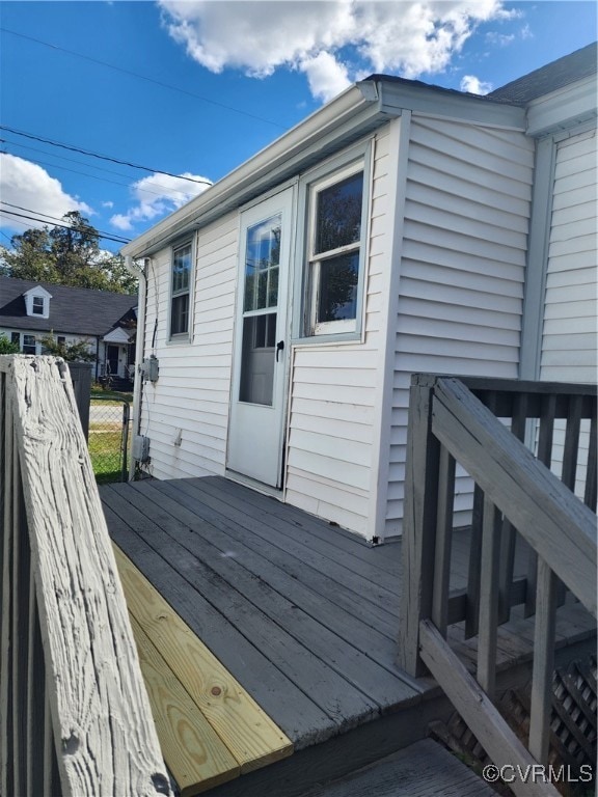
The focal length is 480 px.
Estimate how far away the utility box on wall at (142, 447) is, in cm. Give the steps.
Endpoints: (142, 435), (141, 462)
Physical size ≈ 36.4 cm
Size in pixels = √((142 − 141)² + (462 − 435)²) = 27 px
Distance from the camera = focal length × physical size / size in pixels = 480 × 36.4 / 27 = 647.1 cm
